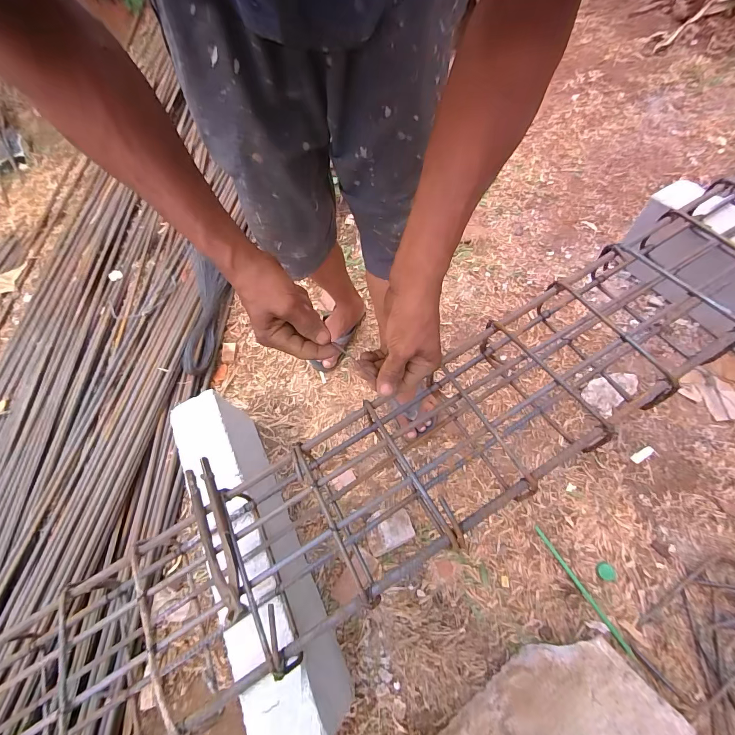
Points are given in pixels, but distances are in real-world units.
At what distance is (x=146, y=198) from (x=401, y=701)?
2.625 feet

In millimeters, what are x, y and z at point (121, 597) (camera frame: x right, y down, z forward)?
(-389, 363, 544)

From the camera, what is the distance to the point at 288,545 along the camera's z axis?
0.72m

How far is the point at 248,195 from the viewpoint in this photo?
497 mm

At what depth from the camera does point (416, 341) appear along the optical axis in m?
0.33

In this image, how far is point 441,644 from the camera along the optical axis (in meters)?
0.62

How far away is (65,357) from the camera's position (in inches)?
38.09

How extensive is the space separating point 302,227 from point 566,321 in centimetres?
69.4

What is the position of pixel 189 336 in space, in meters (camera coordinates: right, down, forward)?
(-0.474, -0.082, 0.917)

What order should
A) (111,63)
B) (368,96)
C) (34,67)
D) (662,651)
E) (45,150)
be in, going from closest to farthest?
(34,67), (111,63), (368,96), (662,651), (45,150)

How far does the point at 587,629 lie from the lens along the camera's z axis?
60.4 centimetres

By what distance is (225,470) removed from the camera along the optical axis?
62.6 centimetres

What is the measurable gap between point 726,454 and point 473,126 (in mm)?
841

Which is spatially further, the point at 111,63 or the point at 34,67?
the point at 111,63

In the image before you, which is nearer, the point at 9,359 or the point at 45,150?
the point at 9,359

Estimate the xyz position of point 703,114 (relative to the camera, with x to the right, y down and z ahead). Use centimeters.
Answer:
(104.5, -78.6, 106.8)

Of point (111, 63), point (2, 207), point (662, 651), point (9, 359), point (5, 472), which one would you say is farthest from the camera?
point (2, 207)

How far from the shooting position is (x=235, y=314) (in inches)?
39.73

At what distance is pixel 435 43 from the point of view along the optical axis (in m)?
0.37

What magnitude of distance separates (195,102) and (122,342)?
2.576 ft

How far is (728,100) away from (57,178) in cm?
239.2

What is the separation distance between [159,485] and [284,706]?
19.79 inches

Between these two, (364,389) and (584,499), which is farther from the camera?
(364,389)
